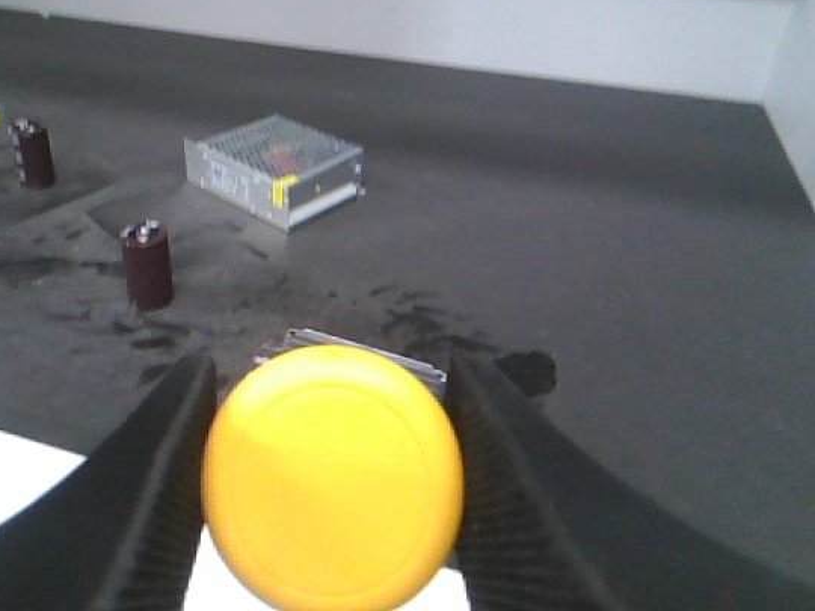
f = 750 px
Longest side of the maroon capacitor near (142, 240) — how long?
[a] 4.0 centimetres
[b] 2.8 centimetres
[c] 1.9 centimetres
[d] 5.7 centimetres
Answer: [d]
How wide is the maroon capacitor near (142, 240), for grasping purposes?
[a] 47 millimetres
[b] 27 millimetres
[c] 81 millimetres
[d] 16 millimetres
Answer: [b]
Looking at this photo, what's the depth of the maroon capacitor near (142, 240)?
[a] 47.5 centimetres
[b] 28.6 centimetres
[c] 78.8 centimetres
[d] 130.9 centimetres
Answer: [a]
